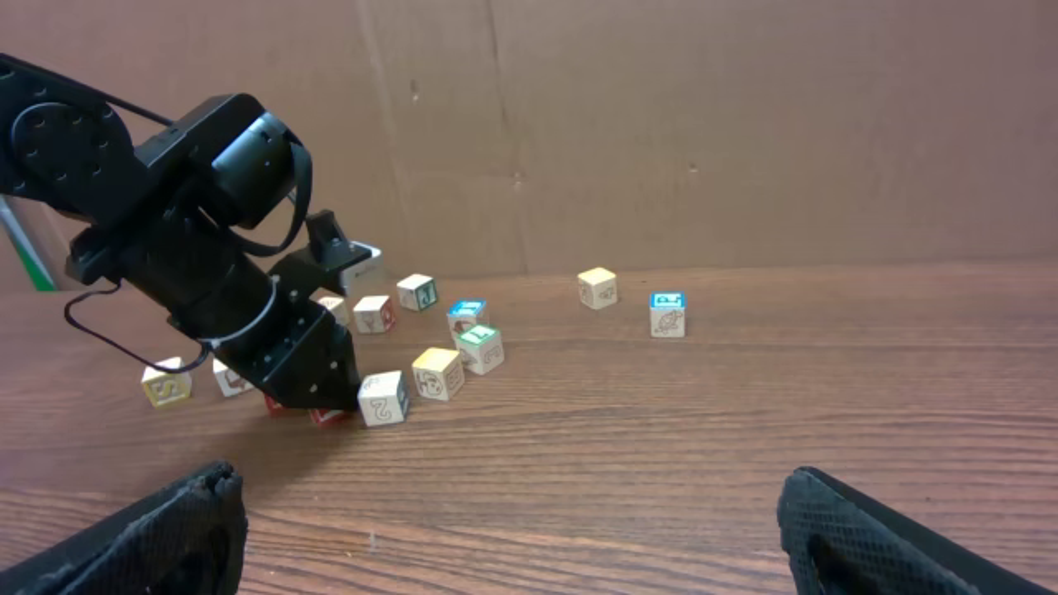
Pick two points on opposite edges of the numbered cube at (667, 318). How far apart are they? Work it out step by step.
True size ≈ 3.8 cm
Endpoints: (667, 293), (667, 336)
Size in the image = 336 − 293 = 43 px
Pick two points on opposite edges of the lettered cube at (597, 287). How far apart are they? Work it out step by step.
True size ≈ 4.1 cm
Endpoints: (596, 268), (599, 308)
Size in the image = √((599 − 596)² + (308 − 268)²) = 40 px
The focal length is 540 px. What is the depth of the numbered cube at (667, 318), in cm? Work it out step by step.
Depth = focal length × true size / size in the image = 540 × 3.8 / 43 = 47.7 cm
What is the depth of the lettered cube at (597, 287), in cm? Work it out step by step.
Depth = focal length × true size / size in the image = 540 × 4.1 / 40 = 55.4 cm
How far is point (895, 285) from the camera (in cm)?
51.8
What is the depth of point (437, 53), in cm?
57.2
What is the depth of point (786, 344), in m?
0.451
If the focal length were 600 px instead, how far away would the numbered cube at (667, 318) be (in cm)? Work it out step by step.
Depth = focal length × true size / size in the image = 600 × 3.8 / 43 = 53.0 cm
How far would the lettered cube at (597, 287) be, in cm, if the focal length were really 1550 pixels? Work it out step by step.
Depth = focal length × true size / size in the image = 1550 × 4.1 / 40 = 158.9 cm
